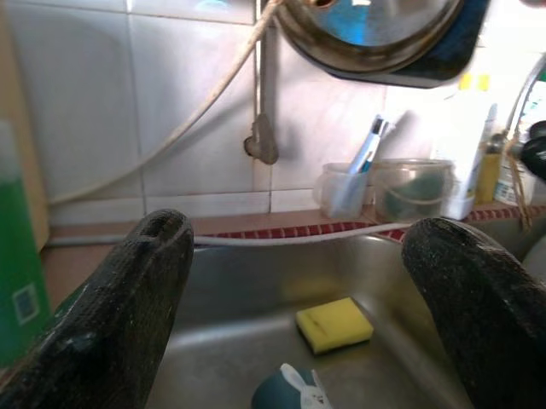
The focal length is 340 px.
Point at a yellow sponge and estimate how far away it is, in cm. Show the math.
Position in the image: (333, 325)
Edges: (301, 335), (364, 316)
Size in the image = √((364 − 301)² + (335 − 316)²) = 66 px
Real size ≈ 10.0 cm
Depth = focal length × real size / size in the image = 340 × 10.0 / 66 = 51.5 cm
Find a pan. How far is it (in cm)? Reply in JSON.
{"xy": [376, 34], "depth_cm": 44.1}
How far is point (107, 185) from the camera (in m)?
0.47
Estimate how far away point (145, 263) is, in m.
0.07
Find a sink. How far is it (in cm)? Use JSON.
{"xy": [238, 307], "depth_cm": 49.4}
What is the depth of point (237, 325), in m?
0.50
